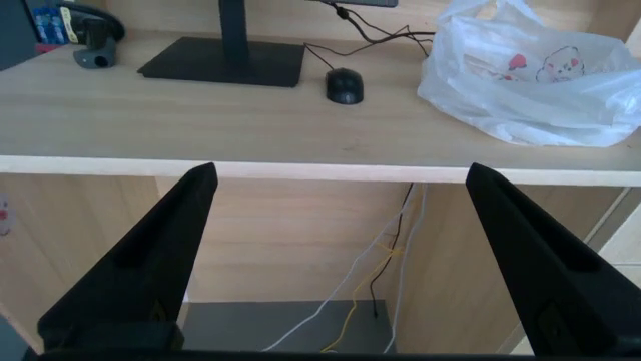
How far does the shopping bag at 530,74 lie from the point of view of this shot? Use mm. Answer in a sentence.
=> Looking through the camera, the shopping bag at 530,74 is about 545mm away.
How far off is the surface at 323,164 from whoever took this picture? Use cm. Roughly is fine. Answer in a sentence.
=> Relative to the camera, the surface at 323,164 sits at a depth of 32cm.
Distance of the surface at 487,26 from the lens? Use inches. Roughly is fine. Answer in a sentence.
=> The estimated depth of the surface at 487,26 from the camera is 22in.
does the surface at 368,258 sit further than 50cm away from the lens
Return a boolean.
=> True
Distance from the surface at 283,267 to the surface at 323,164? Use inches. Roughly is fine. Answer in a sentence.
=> The actual distance between the surface at 323,164 and the surface at 283,267 is close to 35in.
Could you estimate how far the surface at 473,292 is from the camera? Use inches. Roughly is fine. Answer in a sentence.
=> The surface at 473,292 has a depth from the camera of 28in.
